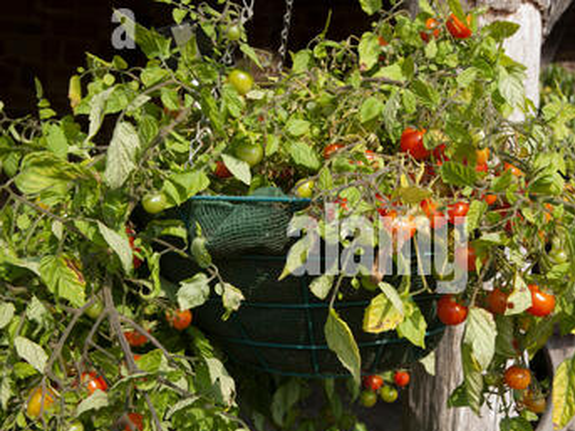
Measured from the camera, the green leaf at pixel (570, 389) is 1069mm away.
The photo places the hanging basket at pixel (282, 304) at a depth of 1102mm.
